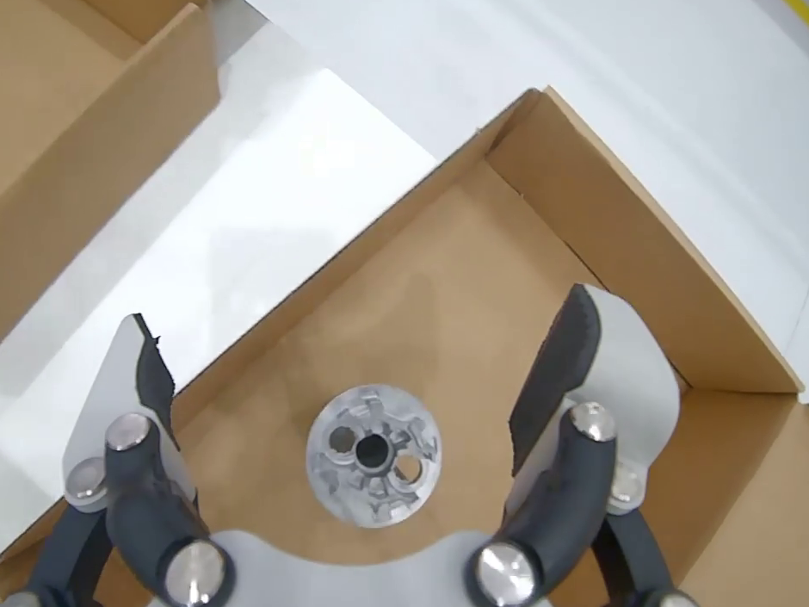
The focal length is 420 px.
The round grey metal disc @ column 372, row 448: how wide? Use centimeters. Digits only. 5.6
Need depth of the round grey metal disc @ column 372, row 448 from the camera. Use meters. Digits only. 0.172
